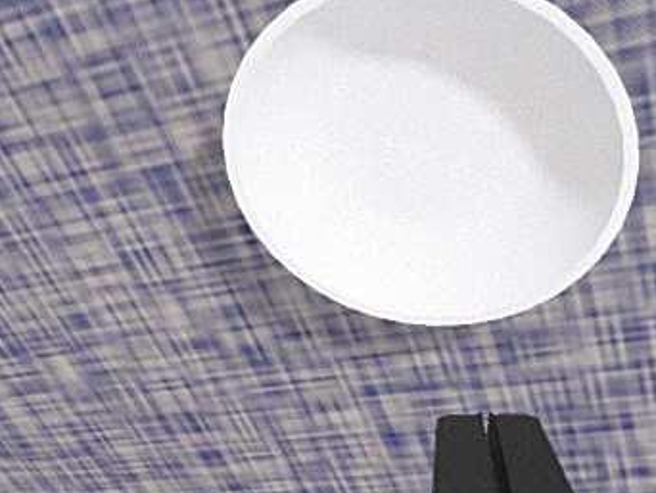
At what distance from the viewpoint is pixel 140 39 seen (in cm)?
19.8

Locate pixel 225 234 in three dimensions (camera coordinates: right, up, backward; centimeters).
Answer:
(-3.0, 0.3, -23.1)

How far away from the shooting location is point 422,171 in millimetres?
199

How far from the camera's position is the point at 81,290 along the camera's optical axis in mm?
257

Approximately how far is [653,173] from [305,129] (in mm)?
87

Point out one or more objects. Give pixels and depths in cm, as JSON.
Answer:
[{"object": "bowl", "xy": [430, 144], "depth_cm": 19.4}]

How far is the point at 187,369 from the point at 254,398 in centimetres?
2.5

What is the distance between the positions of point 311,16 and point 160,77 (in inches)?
2.14

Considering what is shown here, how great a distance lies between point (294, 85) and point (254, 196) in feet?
0.098

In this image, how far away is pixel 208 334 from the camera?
0.257 metres

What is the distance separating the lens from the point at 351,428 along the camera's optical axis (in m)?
0.271

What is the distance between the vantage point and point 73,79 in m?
0.209

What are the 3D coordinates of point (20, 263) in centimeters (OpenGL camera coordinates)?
(-9.8, -0.5, -25.5)

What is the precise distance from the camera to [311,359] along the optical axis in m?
0.255

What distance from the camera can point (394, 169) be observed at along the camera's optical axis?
201mm
